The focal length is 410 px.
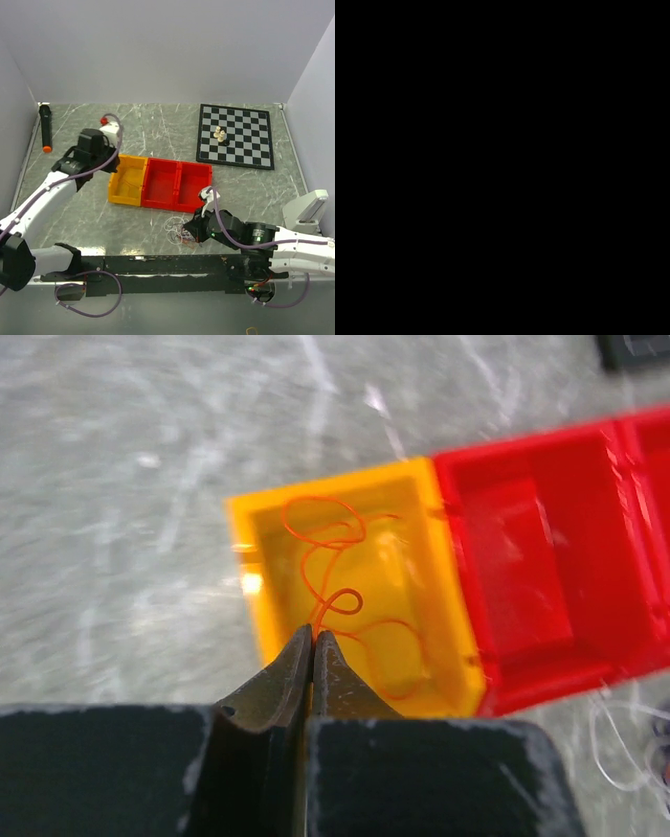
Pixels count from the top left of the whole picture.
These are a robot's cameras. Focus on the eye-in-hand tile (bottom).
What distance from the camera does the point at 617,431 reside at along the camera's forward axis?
0.25m

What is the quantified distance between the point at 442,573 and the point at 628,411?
245mm

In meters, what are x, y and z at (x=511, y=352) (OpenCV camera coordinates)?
(0.143, -0.191, 0.327)

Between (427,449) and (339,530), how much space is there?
0.10 metres

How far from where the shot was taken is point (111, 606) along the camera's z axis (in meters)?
0.30

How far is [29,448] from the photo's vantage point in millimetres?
295

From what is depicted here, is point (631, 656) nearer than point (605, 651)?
Yes

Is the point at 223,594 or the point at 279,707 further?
the point at 223,594

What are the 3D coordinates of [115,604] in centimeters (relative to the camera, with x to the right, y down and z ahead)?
(-15.9, 1.1, 29.7)

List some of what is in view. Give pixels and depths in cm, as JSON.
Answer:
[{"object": "yellow bin", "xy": [252, 576], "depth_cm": 22.9}]

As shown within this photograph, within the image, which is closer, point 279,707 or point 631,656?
point 279,707

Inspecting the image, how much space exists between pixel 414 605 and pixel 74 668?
0.830 feet

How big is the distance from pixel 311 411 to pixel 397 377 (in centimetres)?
7.3

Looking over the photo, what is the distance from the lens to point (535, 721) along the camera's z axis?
0.32 m

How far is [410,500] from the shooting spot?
0.853 ft

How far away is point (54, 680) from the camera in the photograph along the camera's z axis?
11.51 inches

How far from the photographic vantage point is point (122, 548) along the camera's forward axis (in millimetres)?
298

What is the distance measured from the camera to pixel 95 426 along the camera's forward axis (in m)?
0.30
